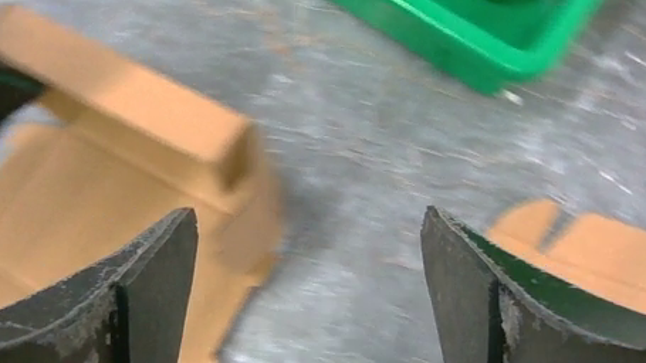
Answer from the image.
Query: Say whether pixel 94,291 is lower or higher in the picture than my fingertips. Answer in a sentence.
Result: Pixel 94,291 is lower in the picture.
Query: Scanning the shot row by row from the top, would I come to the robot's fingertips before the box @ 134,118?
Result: No.
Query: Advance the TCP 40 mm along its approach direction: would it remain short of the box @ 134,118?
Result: yes
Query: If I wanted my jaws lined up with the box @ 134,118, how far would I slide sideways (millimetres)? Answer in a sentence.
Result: In the left-right direction, the box @ 134,118 is displaced from the claw by 67 mm to the left.
